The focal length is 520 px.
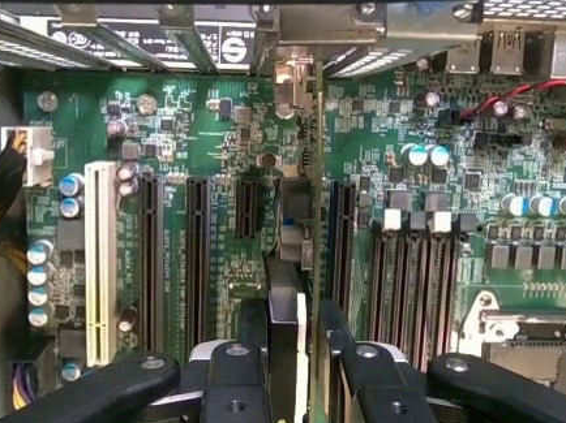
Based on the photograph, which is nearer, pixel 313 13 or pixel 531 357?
pixel 313 13

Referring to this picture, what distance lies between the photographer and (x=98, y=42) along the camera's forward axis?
135mm

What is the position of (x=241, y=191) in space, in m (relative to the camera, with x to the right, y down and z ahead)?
(-0.018, -0.008, 0.217)

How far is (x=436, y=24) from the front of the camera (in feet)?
0.35

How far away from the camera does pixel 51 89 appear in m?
0.21

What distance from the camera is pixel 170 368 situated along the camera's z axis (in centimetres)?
10.3

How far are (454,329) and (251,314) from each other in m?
0.13

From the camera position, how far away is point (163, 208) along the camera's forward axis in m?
0.22

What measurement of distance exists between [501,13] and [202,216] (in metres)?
0.14

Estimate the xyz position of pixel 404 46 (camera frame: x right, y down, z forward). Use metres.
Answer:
(0.028, -0.038, 0.117)

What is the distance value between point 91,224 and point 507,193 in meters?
0.18

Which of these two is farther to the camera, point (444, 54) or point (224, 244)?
point (224, 244)

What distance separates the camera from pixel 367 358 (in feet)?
0.37

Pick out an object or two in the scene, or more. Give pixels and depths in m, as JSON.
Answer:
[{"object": "gpu", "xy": [291, 313], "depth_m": 0.141}, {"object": "motherboard", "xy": [446, 202], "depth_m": 0.226}, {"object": "processor socket", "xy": [532, 326], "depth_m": 0.241}]

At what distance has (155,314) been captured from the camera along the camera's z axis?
22.2 centimetres

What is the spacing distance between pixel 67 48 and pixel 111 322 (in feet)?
0.39

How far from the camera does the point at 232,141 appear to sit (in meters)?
0.22

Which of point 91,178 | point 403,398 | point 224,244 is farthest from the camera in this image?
point 224,244
